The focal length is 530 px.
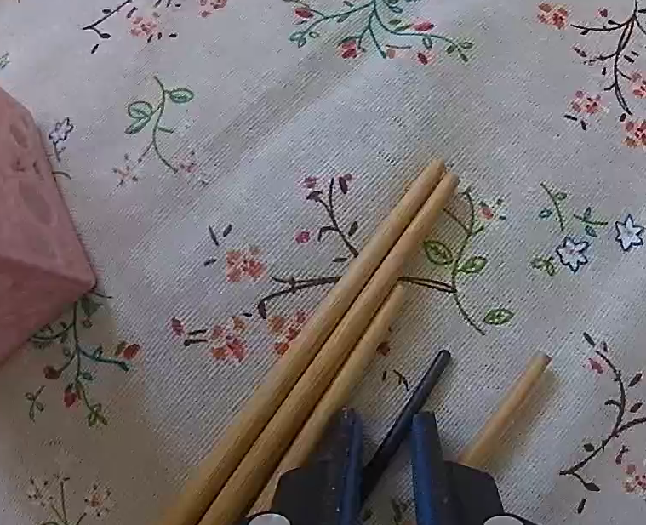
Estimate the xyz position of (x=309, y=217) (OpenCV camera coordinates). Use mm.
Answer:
(-3, -11, 132)

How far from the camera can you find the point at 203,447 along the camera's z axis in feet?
0.401

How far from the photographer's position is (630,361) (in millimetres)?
117

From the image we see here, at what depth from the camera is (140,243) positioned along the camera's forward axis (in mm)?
136

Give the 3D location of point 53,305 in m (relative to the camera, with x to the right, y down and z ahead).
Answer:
(-0.073, 0.010, 0.128)

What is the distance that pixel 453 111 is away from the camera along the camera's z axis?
0.443 ft

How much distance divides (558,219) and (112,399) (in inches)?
4.95

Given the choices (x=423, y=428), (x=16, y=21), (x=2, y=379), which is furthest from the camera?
(x=16, y=21)

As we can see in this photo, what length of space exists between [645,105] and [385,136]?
8.0 cm

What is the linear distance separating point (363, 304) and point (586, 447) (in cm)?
6.8

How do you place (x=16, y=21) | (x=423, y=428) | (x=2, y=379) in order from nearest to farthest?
(x=423, y=428) → (x=2, y=379) → (x=16, y=21)

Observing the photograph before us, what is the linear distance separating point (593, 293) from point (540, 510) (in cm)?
5.7

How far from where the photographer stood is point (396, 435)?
0.119 metres

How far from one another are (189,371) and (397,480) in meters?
0.058

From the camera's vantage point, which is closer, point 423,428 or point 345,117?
point 423,428

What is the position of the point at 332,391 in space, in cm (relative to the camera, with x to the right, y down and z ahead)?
(0.2, 3.0, 12.1)

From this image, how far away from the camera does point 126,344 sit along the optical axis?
130 mm

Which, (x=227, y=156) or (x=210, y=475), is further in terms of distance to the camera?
(x=227, y=156)

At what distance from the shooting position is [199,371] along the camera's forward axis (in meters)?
0.126

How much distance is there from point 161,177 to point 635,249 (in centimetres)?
13.0

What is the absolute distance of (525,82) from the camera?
0.135 m

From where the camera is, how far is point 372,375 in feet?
0.405
